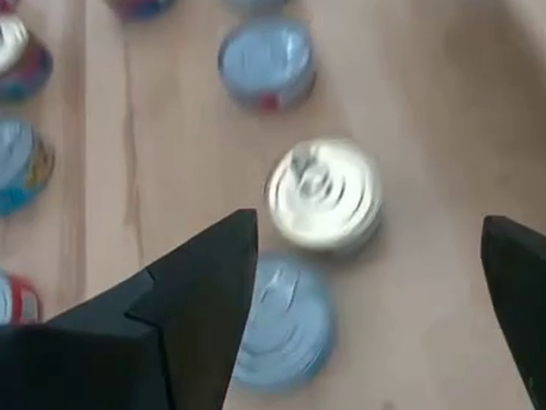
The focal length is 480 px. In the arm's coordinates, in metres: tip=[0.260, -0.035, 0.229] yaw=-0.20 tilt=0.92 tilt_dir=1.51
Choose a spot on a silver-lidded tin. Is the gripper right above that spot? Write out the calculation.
Silver-lidded tin: pixel (323, 185)
Going straight down, the gripper lands at: (415, 366)
Gap right in the image ≈ -0.053 m
Gap up in the image ≈ 0.115 m
Image right, in the arm's axes = (cos(yaw), sin(yaw)) = (cos(-0.20), sin(-0.20)) = (0.980, -0.199)
Image up, in the arm's axes = (-sin(yaw), cos(yaw)) = (0.199, 0.980)
Move = gap right * image right + gap up * image up = -0.053 * (0.980, -0.199) + 0.115 * (0.199, 0.980) = (-0.029, 0.123) m
New position = tip + move = (0.260, -0.035) + (-0.029, 0.123) = (0.231, 0.088) m
Length of the move = sqrt((-0.029)^2 + 0.123^2) = 0.126 m
Lined up (within 0.02 m)? 0.126 >= 0.02, so no
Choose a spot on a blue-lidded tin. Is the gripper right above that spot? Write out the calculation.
Blue-lidded tin: pixel (264, 56)
Going straight down, the gripper lands at: (415, 366)
Gap right in the image ≈ -0.108 m
Gap up in the image ≈ 0.249 m
Image right, in the arm's axes = (cos(yaw), sin(yaw)) = (cos(-0.20), sin(-0.20)) = (0.980, -0.199)
Image up, in the arm's axes = (-sin(yaw), cos(yaw)) = (0.199, 0.980)
Move = gap right * image right + gap up * image up = -0.108 * (0.980, -0.199) + 0.249 * (0.199, 0.980) = (-0.056, 0.266) m
New position = tip + move = (0.260, -0.035) + (-0.056, 0.266) = (0.204, 0.231) m
Length of the move = sqrt((-0.056)^2 + 0.266^2) = 0.272 m
Lined up (within 0.02 m)? 0.272 >= 0.02, so no
